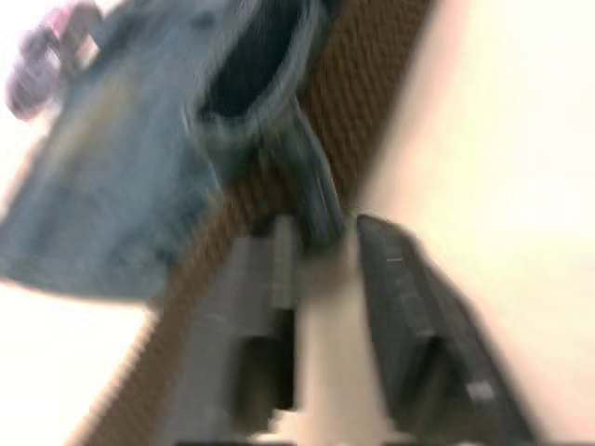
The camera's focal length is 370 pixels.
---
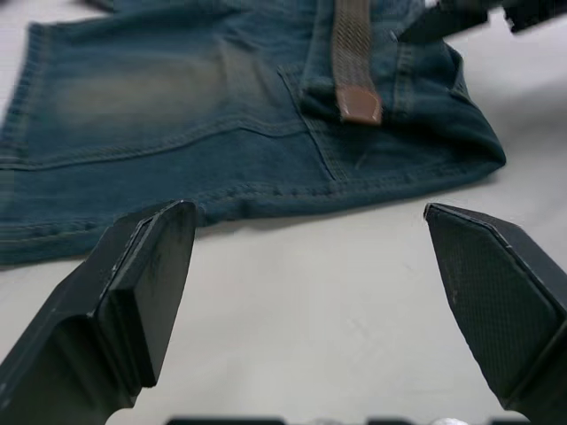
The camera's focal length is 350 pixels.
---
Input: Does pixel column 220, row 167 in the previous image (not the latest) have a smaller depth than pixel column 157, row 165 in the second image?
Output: Yes
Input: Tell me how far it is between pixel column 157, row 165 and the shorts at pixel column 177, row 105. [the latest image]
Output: ~58 mm
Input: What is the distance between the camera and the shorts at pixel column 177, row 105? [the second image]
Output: ~260 mm
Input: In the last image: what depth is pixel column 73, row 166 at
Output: ~224 mm
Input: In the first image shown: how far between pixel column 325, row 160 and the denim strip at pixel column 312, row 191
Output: ~9 mm
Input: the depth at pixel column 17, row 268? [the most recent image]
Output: ~197 mm
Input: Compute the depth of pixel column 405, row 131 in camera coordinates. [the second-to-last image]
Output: ~129 mm
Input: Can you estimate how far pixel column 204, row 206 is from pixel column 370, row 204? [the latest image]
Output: ~101 mm
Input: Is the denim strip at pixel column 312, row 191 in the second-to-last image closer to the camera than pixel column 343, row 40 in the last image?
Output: Yes
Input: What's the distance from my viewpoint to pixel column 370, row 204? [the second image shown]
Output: ~216 mm
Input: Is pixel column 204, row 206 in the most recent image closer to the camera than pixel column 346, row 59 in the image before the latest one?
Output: No
